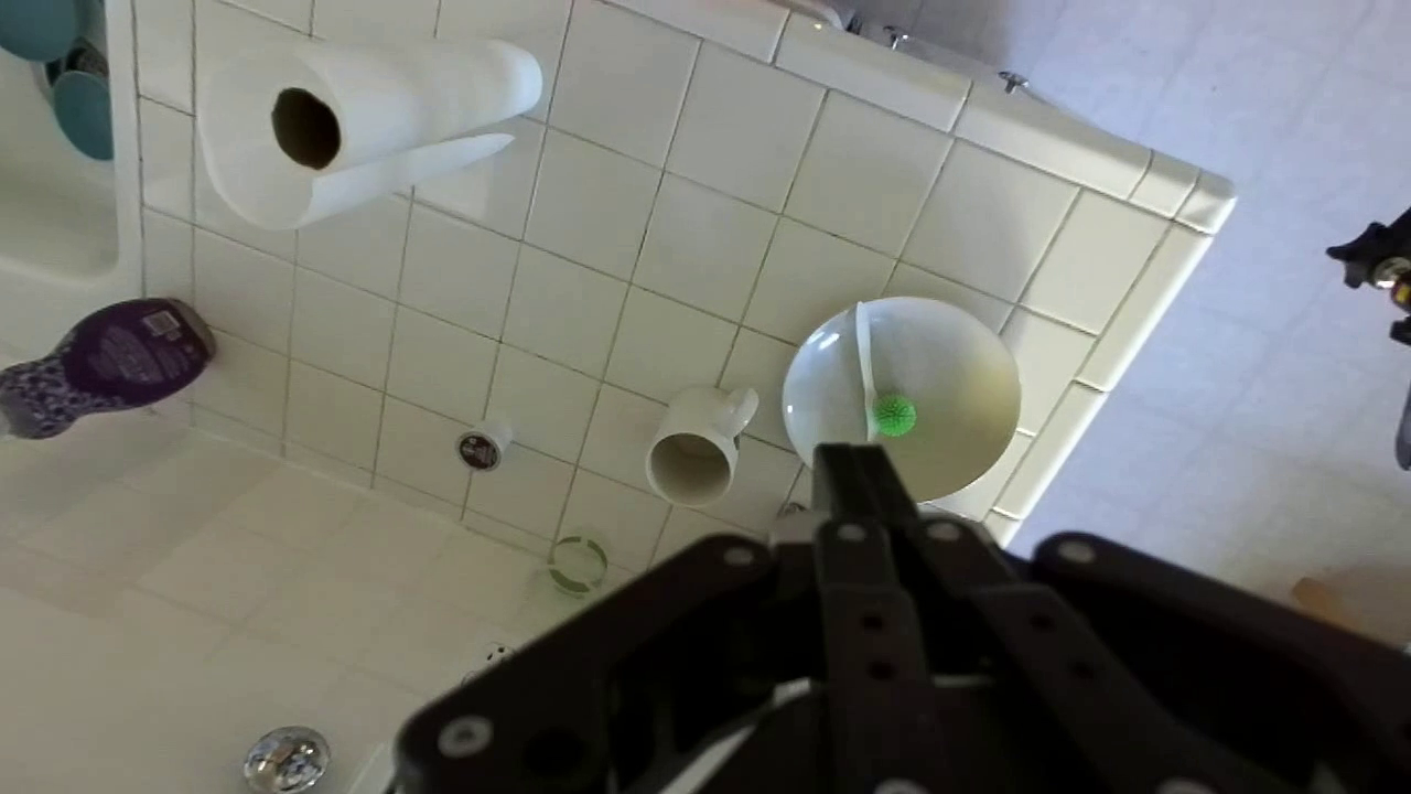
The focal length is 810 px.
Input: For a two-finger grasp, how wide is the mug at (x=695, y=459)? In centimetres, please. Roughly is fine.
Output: 8 centimetres
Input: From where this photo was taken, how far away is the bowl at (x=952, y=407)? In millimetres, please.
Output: 757 millimetres
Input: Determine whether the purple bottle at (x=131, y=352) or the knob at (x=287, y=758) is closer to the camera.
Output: The knob
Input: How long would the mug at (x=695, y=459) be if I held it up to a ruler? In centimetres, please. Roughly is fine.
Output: 12 centimetres
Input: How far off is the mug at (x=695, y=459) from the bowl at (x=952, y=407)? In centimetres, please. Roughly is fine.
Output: 25 centimetres
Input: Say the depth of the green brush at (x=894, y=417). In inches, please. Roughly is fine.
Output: 30 inches
